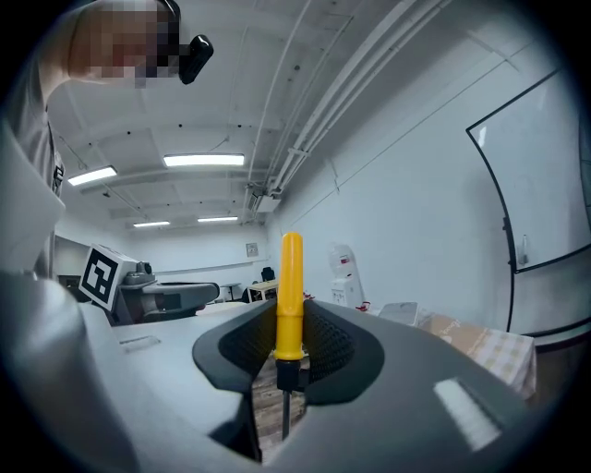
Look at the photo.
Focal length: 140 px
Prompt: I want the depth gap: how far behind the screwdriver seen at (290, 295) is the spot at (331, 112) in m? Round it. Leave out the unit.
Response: 1.1

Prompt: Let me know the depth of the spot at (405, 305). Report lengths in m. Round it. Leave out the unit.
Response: 0.6

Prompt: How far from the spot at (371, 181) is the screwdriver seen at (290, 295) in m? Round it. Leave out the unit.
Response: 1.7

